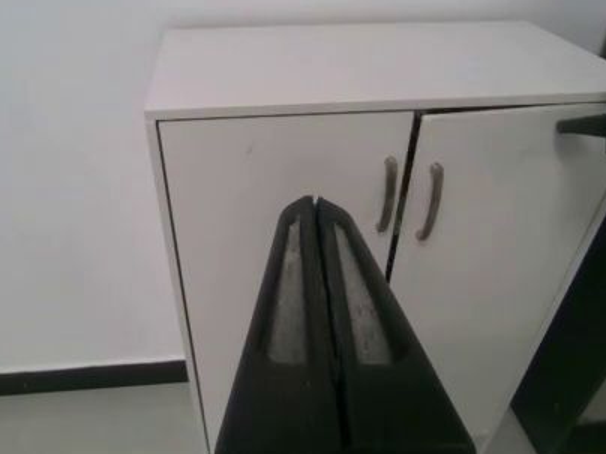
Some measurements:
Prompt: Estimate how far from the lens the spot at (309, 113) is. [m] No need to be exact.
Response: 0.51 meters

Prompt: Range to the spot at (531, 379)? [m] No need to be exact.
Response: 1.10 meters

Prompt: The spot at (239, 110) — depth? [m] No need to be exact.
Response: 0.49 meters

